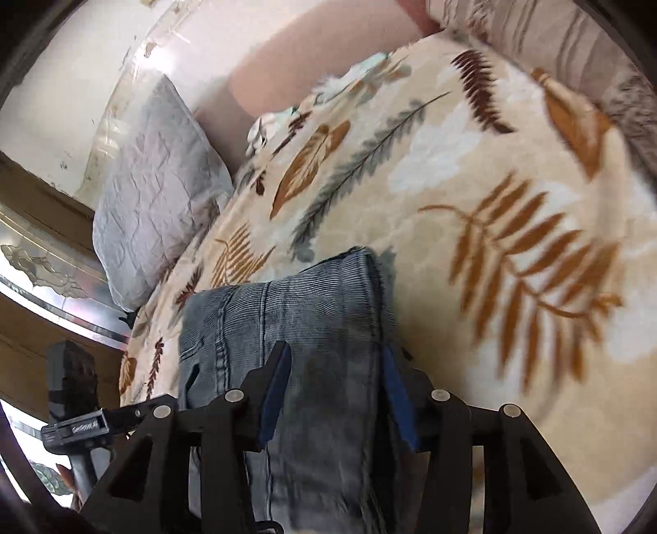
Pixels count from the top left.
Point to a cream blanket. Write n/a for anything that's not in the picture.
[472, 173]

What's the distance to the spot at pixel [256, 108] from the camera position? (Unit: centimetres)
47.2 cm

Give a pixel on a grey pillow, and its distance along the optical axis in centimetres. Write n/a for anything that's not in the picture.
[151, 192], 42.9 cm

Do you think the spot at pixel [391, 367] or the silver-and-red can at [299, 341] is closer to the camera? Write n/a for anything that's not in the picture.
n/a

